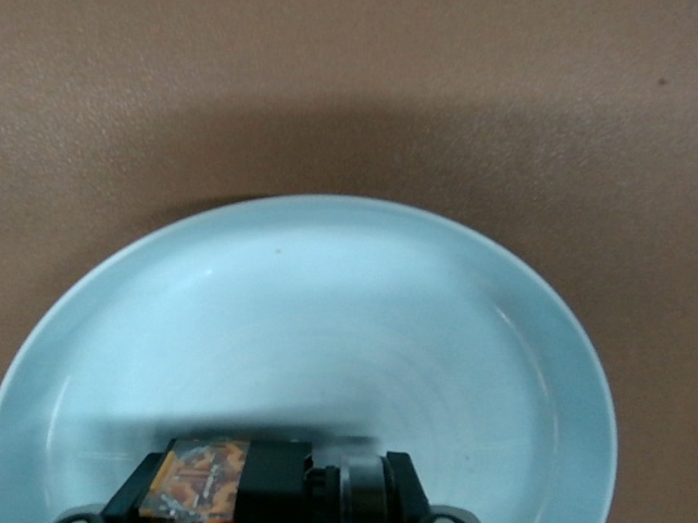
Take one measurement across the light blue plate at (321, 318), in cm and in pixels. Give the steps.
Physical size ≈ 16.1 cm
Edge pixels: (12, 366), (603, 375)
Size in the image = sqrt((603 - 12)^2 + (375 - 366)^2) = 591 px
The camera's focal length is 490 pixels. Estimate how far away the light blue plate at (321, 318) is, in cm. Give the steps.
Distance from the camera = focal length * physical size / size in the image = 490 * 16.1 / 591 = 13.3 cm
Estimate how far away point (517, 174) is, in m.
0.141
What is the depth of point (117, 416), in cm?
14.9
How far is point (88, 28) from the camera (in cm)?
12.1
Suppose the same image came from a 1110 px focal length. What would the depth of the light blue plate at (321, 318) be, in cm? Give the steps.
Distance from the camera = focal length * physical size / size in the image = 1110 * 16.1 / 591 = 30.2 cm
